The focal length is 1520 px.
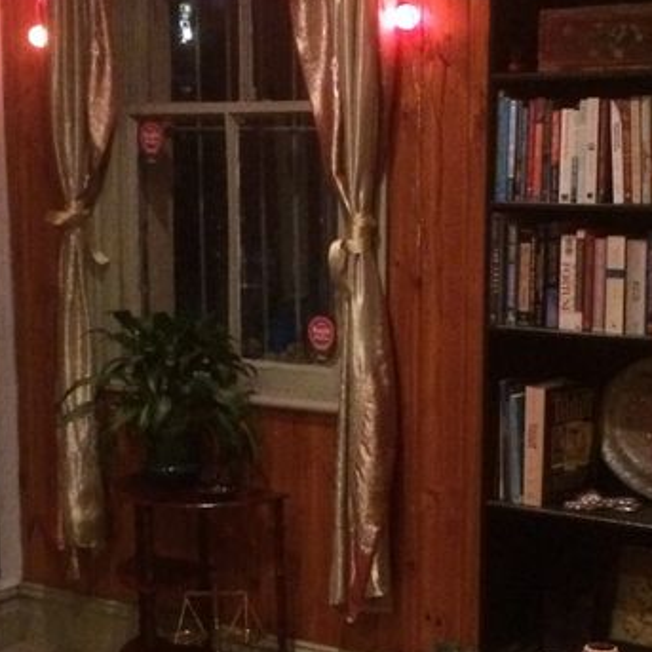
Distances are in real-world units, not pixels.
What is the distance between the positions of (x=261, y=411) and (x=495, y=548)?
101cm

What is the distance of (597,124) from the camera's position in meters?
3.41

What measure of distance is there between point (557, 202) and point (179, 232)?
1.58 metres

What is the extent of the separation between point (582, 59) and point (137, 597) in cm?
217

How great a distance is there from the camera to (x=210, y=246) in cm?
462

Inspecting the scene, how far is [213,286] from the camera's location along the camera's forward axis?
182 inches

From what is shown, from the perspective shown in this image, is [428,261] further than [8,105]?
No

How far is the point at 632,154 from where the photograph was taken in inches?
133

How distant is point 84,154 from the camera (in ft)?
14.9

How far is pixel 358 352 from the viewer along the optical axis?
13.1 feet

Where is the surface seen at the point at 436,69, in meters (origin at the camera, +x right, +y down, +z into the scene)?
(0.28, -0.66, 3.94)

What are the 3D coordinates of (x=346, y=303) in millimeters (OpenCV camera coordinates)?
(55, -60, 4025)

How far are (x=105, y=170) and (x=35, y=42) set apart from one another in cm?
46

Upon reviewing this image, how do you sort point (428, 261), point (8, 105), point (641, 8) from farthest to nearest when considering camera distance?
1. point (8, 105)
2. point (428, 261)
3. point (641, 8)

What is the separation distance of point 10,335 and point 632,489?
218 cm

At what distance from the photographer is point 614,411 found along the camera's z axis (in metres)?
3.65

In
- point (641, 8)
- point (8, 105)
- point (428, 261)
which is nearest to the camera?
point (641, 8)

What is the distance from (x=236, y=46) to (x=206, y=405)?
3.61 ft

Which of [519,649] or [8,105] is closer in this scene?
[519,649]

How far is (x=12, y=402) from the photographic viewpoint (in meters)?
4.89

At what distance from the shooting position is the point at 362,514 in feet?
13.2

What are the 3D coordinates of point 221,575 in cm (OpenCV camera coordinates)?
(-31, 74, 446)
